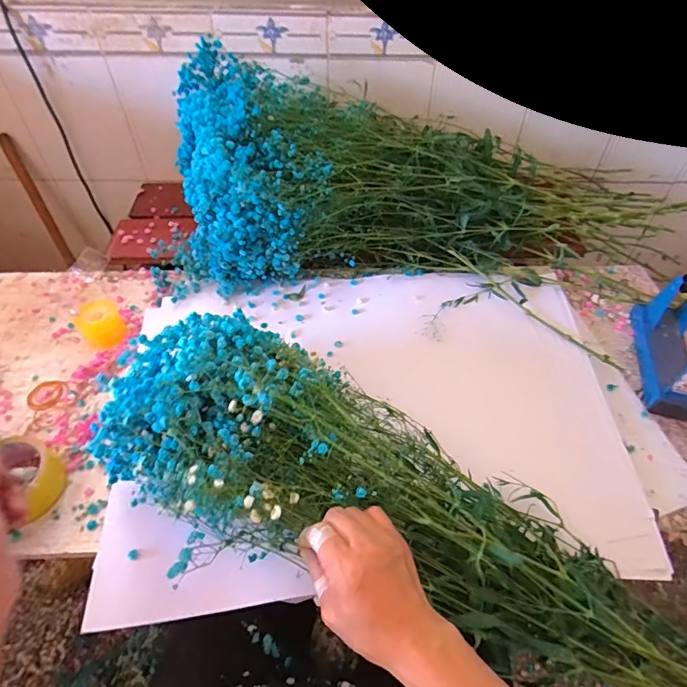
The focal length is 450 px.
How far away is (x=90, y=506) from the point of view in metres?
0.530

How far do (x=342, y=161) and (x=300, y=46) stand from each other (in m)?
0.305

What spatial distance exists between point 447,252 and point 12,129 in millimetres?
916

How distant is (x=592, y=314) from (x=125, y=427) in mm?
731

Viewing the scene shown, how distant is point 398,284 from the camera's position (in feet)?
2.484

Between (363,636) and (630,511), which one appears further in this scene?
(630,511)

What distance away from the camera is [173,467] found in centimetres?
43.9

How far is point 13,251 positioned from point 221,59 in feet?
2.454

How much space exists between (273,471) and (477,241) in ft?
1.828

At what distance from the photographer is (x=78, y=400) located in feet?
2.046

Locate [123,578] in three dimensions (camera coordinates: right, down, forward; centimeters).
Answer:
(-22.6, 24.2, 46.3)

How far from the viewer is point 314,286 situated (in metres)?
0.756

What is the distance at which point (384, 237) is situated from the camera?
0.743m

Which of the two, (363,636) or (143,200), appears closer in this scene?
(363,636)

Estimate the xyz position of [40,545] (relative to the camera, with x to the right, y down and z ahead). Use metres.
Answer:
(-0.334, 0.223, 0.501)

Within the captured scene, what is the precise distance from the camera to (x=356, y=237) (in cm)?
73.3

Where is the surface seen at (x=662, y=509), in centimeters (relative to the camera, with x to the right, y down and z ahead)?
(39.2, 20.4, 53.7)

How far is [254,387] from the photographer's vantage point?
42.7 centimetres

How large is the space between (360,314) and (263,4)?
1.933 ft

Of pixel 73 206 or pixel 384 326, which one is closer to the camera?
pixel 384 326

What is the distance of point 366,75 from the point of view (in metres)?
0.872

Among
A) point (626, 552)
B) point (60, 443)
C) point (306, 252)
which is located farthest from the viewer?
point (306, 252)

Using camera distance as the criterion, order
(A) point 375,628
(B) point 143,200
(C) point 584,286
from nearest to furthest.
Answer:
(A) point 375,628 < (C) point 584,286 < (B) point 143,200
